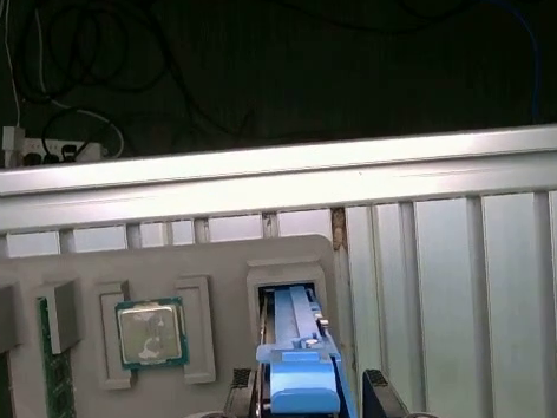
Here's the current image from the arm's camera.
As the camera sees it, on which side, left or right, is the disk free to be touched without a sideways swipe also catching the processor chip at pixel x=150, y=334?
right
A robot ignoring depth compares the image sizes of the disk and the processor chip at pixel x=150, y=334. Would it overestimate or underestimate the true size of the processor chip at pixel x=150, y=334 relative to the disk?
underestimate
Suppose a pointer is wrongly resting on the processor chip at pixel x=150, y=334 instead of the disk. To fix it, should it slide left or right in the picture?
right
